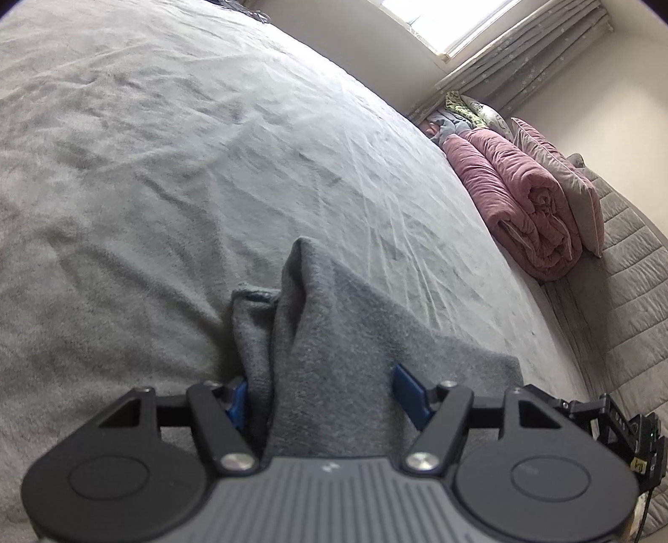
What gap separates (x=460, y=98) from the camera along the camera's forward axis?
1911mm

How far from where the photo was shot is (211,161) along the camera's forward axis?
21.5 centimetres

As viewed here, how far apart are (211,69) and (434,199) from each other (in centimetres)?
47.4

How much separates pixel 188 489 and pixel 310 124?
444 mm

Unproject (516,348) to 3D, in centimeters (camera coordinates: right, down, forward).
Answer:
(30.4, 12.3, 45.3)

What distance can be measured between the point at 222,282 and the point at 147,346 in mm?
57

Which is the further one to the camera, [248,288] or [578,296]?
[578,296]

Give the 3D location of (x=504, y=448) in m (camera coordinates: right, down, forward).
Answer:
(0.040, 0.040, 0.056)

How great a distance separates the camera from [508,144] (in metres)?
1.050

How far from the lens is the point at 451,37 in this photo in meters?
1.869

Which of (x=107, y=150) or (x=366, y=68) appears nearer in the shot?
(x=107, y=150)

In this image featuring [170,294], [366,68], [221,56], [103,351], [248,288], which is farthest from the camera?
[366,68]

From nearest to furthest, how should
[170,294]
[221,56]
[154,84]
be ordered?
[170,294], [154,84], [221,56]

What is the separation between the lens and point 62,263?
0.103m

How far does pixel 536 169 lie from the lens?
0.877 meters

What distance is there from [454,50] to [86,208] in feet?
8.659

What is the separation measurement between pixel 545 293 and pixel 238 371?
127.6 cm

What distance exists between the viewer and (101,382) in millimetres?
93

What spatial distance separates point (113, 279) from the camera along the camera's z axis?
0.118 m

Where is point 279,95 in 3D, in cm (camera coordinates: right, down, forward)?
(-7.9, -26.5, 41.8)

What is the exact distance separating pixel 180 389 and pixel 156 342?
0.023 metres

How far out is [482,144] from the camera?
1137 mm

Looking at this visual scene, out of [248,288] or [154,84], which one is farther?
[154,84]
